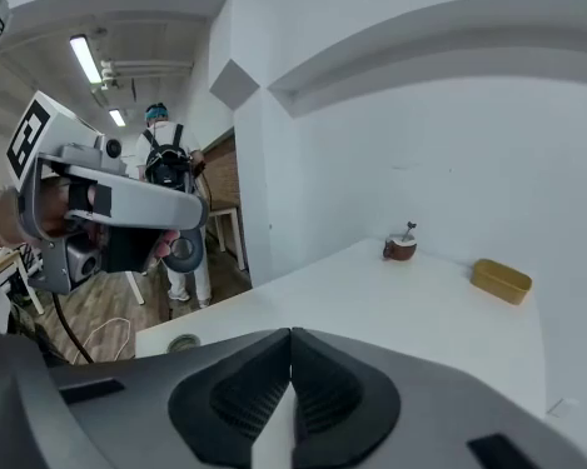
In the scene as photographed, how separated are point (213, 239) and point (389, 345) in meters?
3.462

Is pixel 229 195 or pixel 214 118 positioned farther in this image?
pixel 229 195

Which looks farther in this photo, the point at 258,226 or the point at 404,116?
the point at 258,226

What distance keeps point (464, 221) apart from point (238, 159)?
4.249 feet

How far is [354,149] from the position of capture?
0.740 m

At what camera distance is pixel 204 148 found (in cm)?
218.4

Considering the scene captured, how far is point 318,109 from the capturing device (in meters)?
0.832

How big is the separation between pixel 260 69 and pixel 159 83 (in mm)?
3755

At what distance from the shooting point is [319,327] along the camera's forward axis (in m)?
0.343

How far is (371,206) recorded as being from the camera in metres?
0.746

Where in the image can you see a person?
(165, 158)

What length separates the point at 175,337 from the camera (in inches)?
12.30

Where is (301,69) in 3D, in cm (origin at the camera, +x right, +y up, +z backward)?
(3.3, 73.0, -67.4)

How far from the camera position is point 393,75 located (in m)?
0.509

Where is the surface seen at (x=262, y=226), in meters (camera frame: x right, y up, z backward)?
(-0.191, 0.046, -1.142)

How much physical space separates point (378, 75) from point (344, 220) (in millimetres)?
631

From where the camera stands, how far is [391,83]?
527 millimetres
